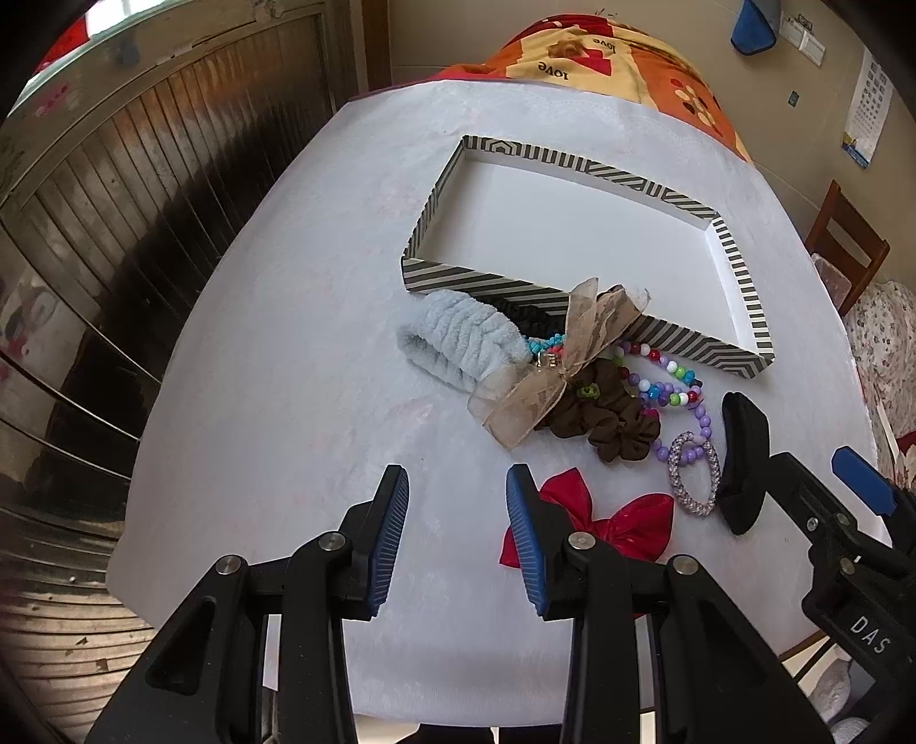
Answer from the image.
If you slide a card upward over the picture from the bottom, which of the red satin bow at (637, 530) or the tan sheer ribbon bow at (510, 399) disappears sooner?
[1] the tan sheer ribbon bow [2] the red satin bow
2
When adding a border on one side to centre the chevron-striped tray at (739, 324), which side gets the border, left or right?
[1] left [2] right
2
